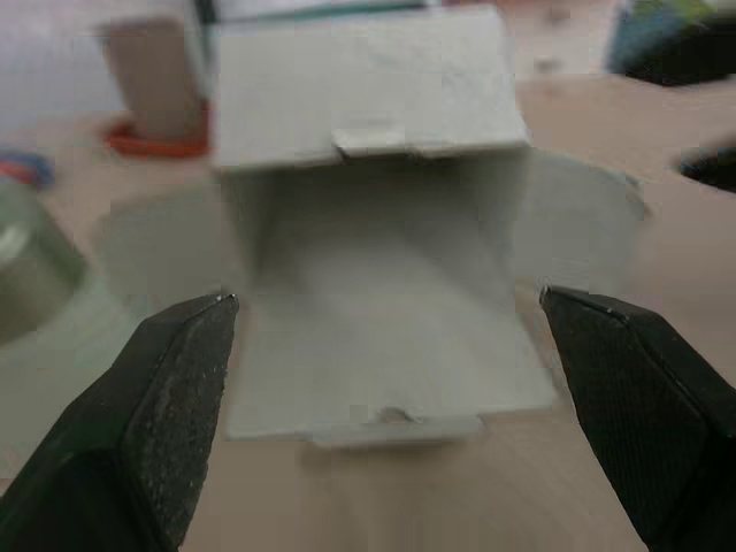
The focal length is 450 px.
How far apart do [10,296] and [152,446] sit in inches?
5.41

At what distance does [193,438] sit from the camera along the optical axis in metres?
0.072

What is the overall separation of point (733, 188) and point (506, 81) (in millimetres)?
107

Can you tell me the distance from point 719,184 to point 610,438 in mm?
120

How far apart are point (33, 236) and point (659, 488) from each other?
19.9cm

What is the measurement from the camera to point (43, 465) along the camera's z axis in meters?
0.052

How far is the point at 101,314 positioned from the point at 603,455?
194 mm

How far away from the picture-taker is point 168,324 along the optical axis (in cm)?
7.1

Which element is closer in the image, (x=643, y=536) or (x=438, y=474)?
(x=643, y=536)

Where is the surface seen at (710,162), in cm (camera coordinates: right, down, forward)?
(11.1, -3.7, 14.4)

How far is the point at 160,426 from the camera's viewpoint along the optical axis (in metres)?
0.062

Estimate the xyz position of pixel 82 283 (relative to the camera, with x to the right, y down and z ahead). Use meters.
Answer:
(-0.118, 0.003, 0.183)

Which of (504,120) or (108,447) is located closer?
(108,447)

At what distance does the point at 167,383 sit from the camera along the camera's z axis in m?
0.064

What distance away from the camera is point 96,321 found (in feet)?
0.618

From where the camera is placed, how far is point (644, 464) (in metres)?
0.068

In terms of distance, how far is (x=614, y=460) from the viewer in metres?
0.074

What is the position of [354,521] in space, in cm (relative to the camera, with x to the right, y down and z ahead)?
(-0.5, 9.1, 16.6)

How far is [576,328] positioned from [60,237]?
0.621 ft

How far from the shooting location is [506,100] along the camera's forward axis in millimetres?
208

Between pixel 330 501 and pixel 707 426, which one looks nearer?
pixel 707 426
